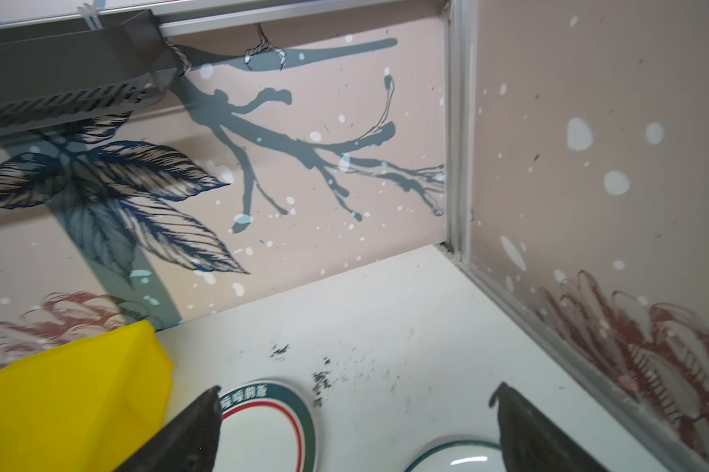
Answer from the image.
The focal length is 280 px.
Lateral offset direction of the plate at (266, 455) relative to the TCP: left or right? left
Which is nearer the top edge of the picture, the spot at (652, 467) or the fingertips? the fingertips
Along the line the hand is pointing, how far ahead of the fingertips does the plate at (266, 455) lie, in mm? 113 mm
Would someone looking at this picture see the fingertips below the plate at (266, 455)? no
